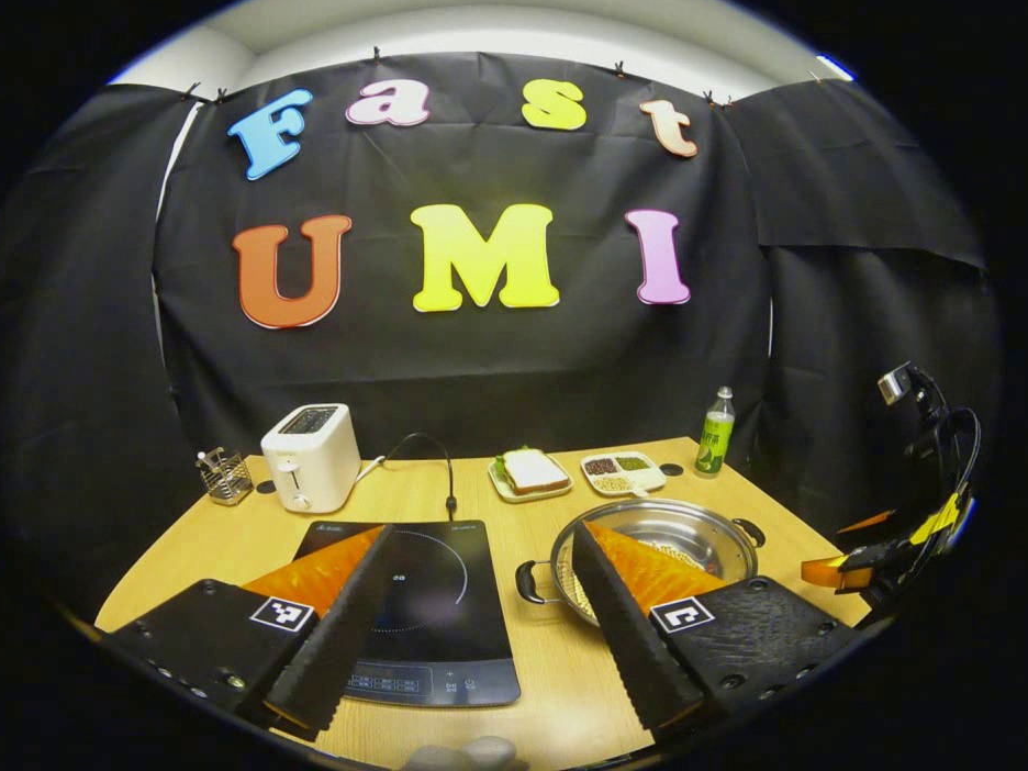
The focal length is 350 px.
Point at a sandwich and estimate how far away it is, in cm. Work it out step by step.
Position in the image: (528, 470)
Endpoints: (499, 474), (558, 466)
Size in the image = sqrt((558 - 499)**2 + (474 - 466)**2) = 60 px
Actual size ~ 11.9 cm
Distance from the camera = focal length * actual size / size in the image = 350 * 11.9 / 60 = 69.4 cm
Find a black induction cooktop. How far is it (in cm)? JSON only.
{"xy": [426, 632], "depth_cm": 28.2}
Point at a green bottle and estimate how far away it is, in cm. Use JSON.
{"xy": [719, 417], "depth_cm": 57.4}
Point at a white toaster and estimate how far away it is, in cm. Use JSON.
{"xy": [309, 443], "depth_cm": 52.6}
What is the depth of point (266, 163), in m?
0.644
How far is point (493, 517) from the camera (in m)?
0.575
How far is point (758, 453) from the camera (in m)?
0.887
